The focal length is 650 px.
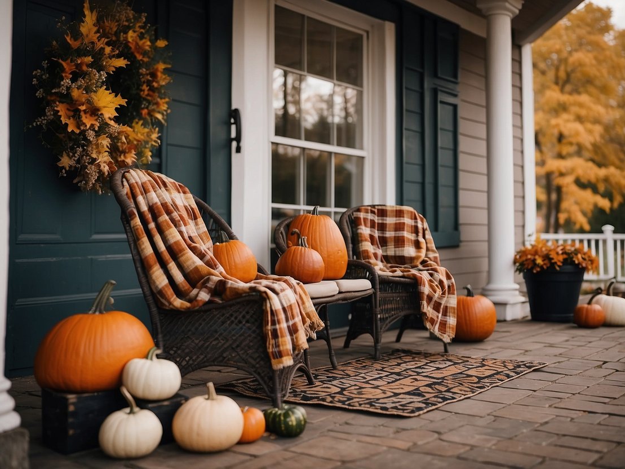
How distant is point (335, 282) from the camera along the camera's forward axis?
3.26 metres

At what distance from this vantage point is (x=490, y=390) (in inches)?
110

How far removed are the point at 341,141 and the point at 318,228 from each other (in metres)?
1.36

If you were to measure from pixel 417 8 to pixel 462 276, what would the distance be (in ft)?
7.73

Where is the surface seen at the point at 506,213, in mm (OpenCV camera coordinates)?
(1622, -172, 5380)

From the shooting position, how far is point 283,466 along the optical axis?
1845 mm

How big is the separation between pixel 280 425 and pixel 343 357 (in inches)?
61.9

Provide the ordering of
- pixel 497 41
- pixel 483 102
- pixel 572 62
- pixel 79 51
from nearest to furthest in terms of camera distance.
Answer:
pixel 79 51 → pixel 497 41 → pixel 483 102 → pixel 572 62

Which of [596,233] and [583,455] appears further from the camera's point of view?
[596,233]

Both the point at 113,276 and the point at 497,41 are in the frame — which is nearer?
the point at 113,276

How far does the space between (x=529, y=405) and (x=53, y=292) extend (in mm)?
2207

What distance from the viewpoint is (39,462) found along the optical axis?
1.92 metres

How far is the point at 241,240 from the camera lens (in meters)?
3.90

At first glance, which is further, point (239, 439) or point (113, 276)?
point (113, 276)

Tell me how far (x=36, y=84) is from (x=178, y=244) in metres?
1.09

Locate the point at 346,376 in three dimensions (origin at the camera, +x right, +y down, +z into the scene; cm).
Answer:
(16, 67, 306)

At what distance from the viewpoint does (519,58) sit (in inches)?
273

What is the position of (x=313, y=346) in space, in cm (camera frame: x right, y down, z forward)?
(1, 71, 410)

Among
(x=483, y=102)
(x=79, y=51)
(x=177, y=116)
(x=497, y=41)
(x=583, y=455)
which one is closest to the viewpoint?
(x=583, y=455)

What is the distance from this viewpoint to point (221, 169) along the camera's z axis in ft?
12.5

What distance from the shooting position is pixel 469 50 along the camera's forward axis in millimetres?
6194

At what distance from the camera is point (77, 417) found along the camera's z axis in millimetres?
2030

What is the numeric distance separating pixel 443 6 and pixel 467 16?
1.69 ft
